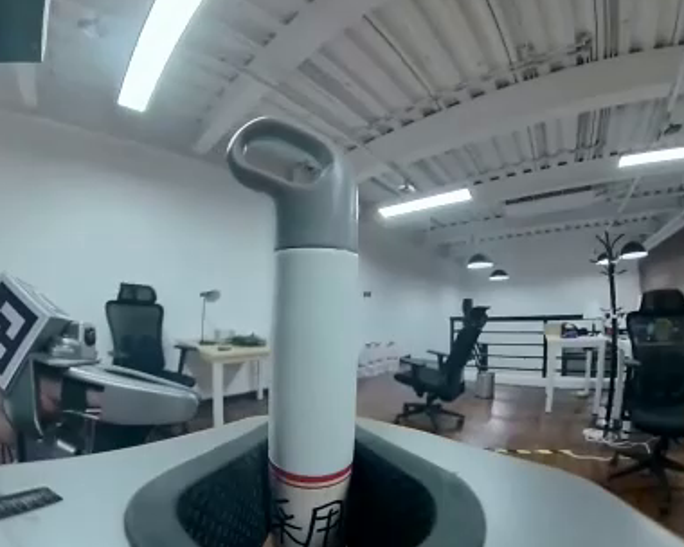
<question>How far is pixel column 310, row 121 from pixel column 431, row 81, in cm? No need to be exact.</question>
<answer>around 146 cm</answer>
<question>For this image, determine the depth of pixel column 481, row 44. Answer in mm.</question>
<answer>around 1885 mm</answer>
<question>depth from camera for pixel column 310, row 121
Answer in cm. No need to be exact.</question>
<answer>around 307 cm</answer>
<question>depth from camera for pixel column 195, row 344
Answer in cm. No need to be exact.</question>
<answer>around 238 cm</answer>
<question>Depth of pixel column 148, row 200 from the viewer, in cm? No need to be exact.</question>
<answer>around 252 cm</answer>
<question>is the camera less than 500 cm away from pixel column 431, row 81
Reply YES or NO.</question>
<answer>YES</answer>
